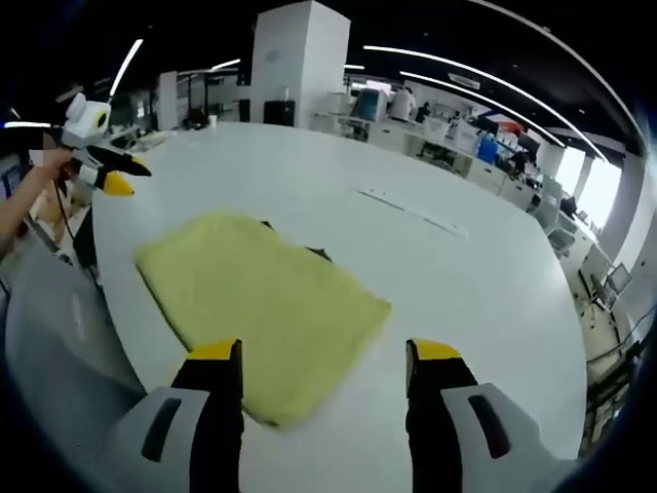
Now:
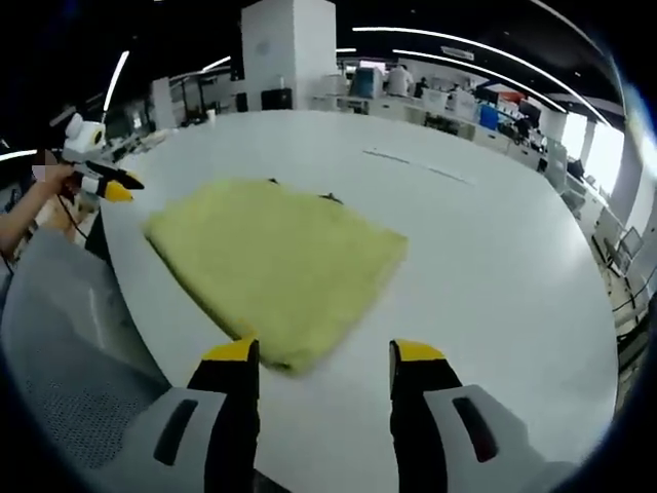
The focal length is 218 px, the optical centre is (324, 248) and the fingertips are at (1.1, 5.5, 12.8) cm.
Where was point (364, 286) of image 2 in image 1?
[347, 351]
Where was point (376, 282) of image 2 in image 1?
[359, 348]
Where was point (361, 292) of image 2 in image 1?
[344, 357]
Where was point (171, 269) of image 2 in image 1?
[161, 307]
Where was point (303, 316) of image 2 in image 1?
[288, 379]
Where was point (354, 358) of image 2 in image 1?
[334, 418]
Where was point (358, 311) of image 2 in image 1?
[341, 375]
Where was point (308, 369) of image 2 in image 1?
[292, 426]
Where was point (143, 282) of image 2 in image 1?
[134, 315]
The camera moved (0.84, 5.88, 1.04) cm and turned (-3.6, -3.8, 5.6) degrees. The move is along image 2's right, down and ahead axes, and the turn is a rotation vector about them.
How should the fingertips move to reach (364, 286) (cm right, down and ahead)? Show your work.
Match in image 1: (347, 351)
Lens distortion: too large to triangulate
Depth by eye ~ 20.1 cm
Right of the camera = (x - centre x) * depth / focal length = (364 - 324) * 20.1 / 218 = 3.7 cm
Down from the camera = (y - centre y) * depth / focal length = (286 - 248) * 20.1 / 218 = 3.5 cm
From the fingertips = (right, down, depth) - fingertips = (3.7, 3.5, 20.1) - (1.1, 5.5, 12.8) = (2.6, -2.0, 7.3) cm
Between the fingers? no
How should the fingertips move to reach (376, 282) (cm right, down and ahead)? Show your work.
Match in image 1: (359, 348)
Lens distortion: too large to triangulate
Depth by eye ~ 20.5 cm
Right of the camera ~ 5.0 cm
Down from the camera ~ 3.4 cm
From the fingertips = (right, down, depth) - fingertips = (5.0, 3.4, 20.5) - (1.1, 5.5, 12.8) = (3.9, -2.1, 7.7) cm
Between the fingers? no
